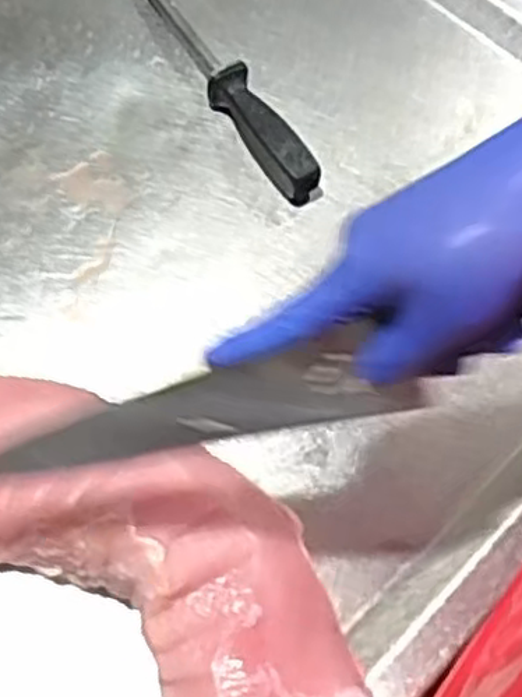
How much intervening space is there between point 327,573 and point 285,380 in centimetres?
18.6

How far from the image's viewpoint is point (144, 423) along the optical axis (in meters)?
0.423

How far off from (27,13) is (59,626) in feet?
1.618

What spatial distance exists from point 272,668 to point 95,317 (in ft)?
0.854

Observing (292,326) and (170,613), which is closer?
(292,326)

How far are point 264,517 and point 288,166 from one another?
266 mm

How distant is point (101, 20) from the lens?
725 mm

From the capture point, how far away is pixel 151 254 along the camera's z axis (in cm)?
63.4

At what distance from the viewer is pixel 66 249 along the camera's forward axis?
2.076 feet

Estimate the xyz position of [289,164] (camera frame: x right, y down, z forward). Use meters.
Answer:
(0.021, -0.138, 0.650)

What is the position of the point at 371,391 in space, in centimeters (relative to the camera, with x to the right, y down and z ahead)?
(5.0, 1.9, 40.6)

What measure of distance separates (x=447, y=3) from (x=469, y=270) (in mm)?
495

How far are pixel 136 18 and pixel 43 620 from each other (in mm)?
486

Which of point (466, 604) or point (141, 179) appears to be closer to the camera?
point (466, 604)

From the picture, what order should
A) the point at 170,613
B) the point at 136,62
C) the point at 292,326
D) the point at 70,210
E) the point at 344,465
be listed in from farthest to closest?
the point at 136,62, the point at 70,210, the point at 344,465, the point at 170,613, the point at 292,326

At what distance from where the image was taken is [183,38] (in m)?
0.718

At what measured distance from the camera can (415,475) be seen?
58.7 cm

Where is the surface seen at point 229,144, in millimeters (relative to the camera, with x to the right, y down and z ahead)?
(-25, -162, 685)

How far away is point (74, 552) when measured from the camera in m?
0.503

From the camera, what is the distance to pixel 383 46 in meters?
0.748

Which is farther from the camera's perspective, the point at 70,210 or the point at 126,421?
the point at 70,210

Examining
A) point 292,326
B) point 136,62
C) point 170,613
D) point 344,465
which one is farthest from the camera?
point 136,62

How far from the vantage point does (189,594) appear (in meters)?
0.490
